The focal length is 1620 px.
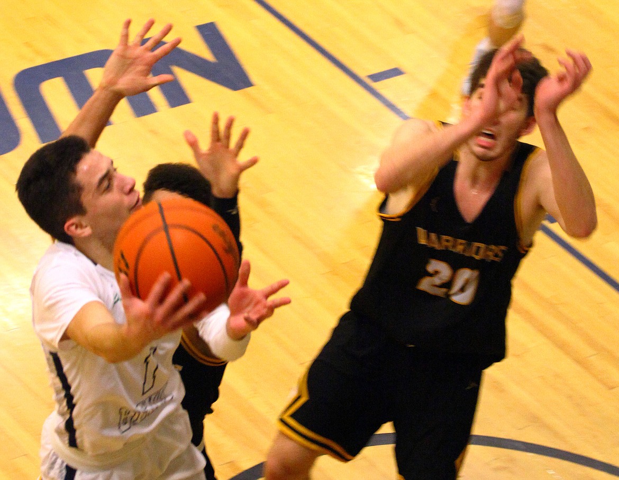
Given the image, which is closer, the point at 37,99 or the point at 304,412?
the point at 304,412

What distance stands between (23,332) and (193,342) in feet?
8.57

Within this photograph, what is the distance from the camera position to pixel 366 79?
13086mm

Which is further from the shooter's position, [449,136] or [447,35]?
[447,35]

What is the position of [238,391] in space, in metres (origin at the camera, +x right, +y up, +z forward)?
(-0.38, -0.82, 8.73)

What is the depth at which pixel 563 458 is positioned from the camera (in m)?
8.46

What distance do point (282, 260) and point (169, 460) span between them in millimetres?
4214

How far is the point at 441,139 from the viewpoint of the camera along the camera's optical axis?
18.3 feet

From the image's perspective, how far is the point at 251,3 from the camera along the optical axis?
560 inches

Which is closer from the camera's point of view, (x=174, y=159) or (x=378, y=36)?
(x=174, y=159)

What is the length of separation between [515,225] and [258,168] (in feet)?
17.3

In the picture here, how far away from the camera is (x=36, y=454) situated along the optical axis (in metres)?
7.79

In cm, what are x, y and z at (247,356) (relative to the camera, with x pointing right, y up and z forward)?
(-35, -65, 909)

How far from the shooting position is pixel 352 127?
12.1 meters

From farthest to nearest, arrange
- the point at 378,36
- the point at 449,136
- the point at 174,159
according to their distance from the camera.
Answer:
the point at 378,36, the point at 174,159, the point at 449,136

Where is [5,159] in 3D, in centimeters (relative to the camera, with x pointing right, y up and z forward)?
(-203, 54, 1080)

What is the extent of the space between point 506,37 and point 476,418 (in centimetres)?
441

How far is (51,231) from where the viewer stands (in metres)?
5.21

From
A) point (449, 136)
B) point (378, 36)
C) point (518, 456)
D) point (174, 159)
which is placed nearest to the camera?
point (449, 136)

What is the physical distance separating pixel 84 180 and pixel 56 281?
42 cm

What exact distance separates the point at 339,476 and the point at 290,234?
2.69 m

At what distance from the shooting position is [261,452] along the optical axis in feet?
26.7

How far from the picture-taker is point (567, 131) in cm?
1266
